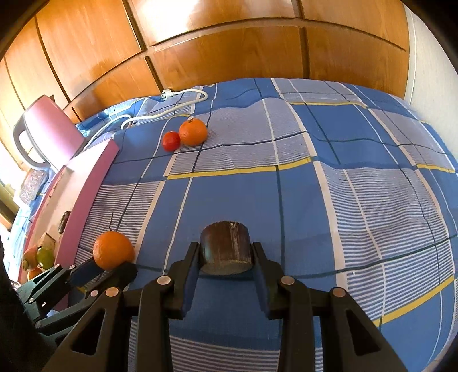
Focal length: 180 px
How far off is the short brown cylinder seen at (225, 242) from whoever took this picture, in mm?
~100 millimetres

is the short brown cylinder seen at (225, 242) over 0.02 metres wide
yes

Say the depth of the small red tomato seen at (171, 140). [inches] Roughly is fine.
~9 inches

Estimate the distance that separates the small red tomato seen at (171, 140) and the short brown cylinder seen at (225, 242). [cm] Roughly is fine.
~18 centimetres

